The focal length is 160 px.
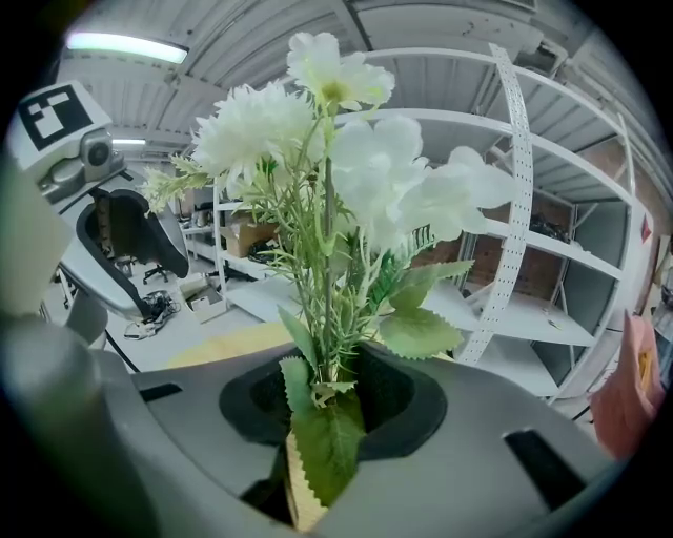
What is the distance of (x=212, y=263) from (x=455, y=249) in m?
3.634

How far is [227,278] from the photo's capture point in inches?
78.82

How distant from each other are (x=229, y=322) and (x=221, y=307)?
195 millimetres

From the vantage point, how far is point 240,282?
2.032 m

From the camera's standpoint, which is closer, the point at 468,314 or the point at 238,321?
the point at 468,314

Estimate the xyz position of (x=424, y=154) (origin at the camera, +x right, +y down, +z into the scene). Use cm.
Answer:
(58.2, -74.5, 84.7)

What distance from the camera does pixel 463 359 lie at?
0.614m

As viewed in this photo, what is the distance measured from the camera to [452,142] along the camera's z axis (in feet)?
1.895

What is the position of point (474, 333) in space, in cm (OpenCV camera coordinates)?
(64.2, 31.0, 56.8)

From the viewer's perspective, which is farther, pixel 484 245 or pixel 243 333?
pixel 484 245

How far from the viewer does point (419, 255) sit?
121.5cm

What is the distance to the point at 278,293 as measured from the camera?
1512 millimetres

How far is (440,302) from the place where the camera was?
0.771 metres

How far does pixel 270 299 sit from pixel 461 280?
1625 millimetres

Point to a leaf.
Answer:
(328, 442)

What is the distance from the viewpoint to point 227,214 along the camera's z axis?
1900mm

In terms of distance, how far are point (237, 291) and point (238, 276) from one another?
768 millimetres

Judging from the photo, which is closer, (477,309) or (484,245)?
(477,309)
